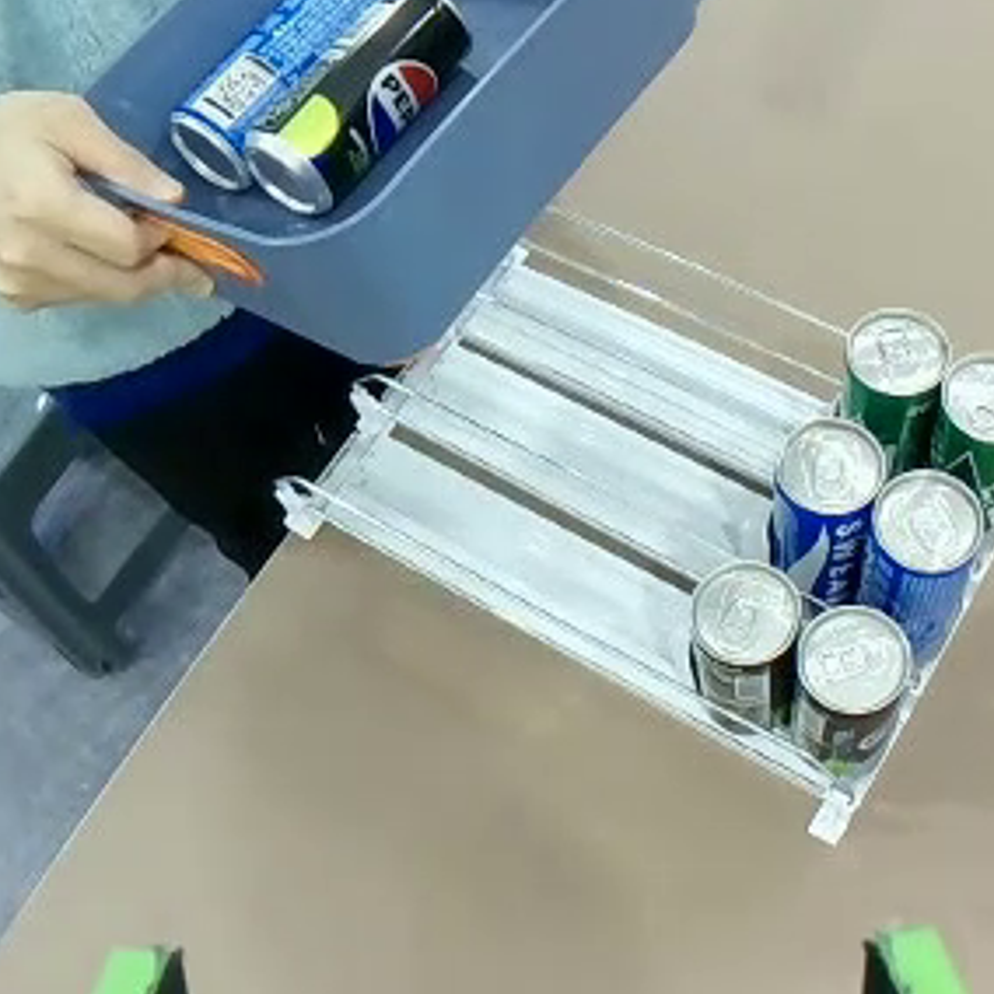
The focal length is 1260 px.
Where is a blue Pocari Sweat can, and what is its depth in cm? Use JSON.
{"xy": [831, 456], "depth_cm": 57.6}
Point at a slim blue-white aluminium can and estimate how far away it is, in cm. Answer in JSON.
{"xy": [257, 85], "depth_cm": 54.2}
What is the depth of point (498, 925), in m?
0.652
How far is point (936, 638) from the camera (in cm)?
62.7
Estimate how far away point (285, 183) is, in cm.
54.4
